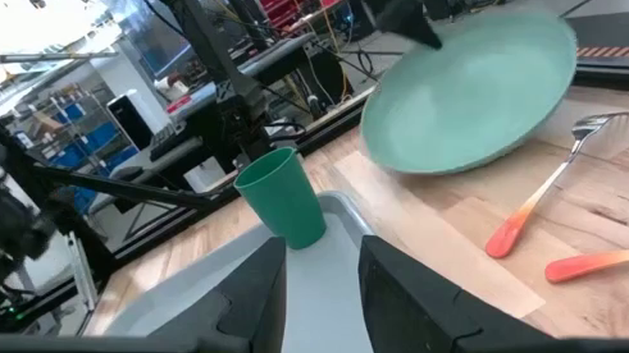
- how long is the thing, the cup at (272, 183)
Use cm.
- Approximately 12.1 cm.
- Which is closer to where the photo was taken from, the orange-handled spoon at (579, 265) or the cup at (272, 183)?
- The orange-handled spoon.
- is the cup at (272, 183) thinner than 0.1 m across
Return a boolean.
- True
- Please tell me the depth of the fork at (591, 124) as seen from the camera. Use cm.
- Approximately 40.0 cm.
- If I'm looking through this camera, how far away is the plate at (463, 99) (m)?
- Approximately 0.528 m.
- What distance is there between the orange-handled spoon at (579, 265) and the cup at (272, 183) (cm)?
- Approximately 28.0 cm.
